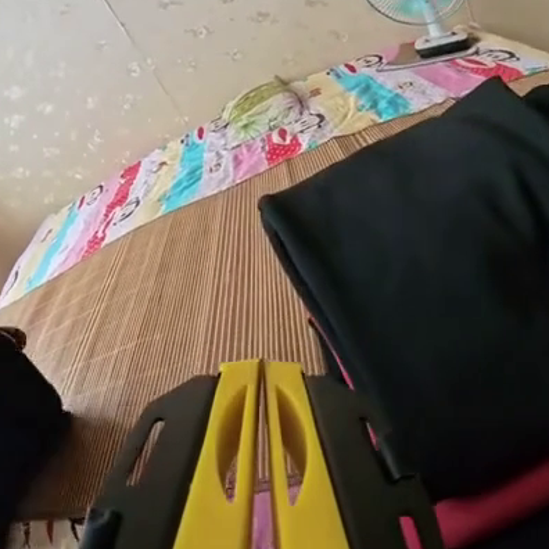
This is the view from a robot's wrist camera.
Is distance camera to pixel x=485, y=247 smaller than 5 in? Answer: no
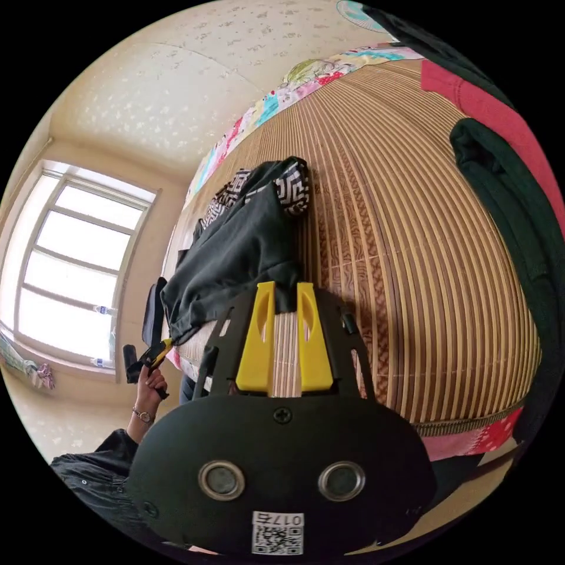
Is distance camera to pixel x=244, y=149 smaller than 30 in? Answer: yes
